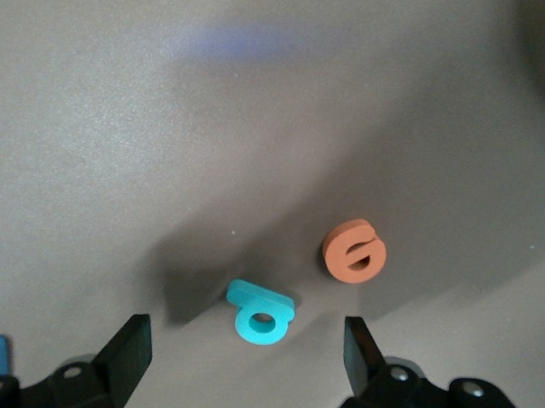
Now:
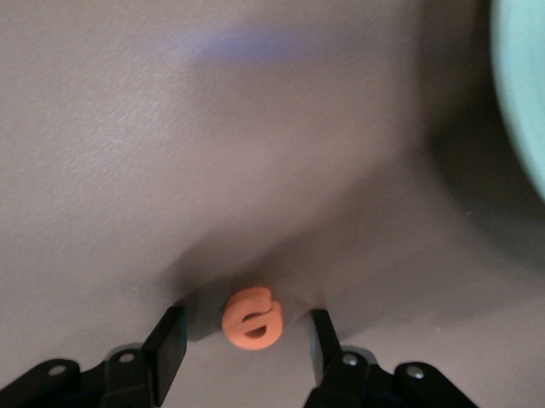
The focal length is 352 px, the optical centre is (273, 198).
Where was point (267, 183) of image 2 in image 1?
[366, 107]
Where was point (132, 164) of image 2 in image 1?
[230, 99]
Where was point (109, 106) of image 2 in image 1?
[207, 40]
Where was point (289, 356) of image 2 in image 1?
[386, 291]
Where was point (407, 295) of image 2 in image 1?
[502, 213]
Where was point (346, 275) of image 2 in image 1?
[443, 198]
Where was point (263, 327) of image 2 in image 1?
[365, 259]
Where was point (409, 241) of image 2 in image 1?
[504, 157]
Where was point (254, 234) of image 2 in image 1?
[353, 163]
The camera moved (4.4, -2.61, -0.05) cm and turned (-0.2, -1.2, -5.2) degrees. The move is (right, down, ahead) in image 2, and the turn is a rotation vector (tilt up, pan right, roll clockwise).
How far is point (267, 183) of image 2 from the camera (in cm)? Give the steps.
In image 1: (366, 107)
Lens distortion: small
Corrected for the turn = (366, 107) rotated by (0.2, 1.2, 5.2) degrees = (382, 114)
Shift in x = 382 - 267 = 115 px
Pixels from centre = 382 - 273 = 109 px
Depth = (focal length · move right - pixels from centre · move ahead) / shift = (352 · 4.4 - 109 · (-0.05)) / 115 = (1548.8 - (-5.45)) / 115 = 1554.25 / 115 = 13.5 cm
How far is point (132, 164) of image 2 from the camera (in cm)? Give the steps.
In image 1: (230, 99)
Lens distortion: small
Corrected for the turn = (230, 99) rotated by (0.2, 1.2, 5.2) degrees = (247, 95)
Shift in x = 247 - 132 = 115 px
Pixels from centre = 247 - 273 = -26 px
Depth = (focal length · move right - pixels from centre · move ahead) / shift = (352 · 4.4 - (-26) · (-0.05)) / 115 = (1548.8 - 1.3) / 115 = 1547.5 / 115 = 13.5 cm
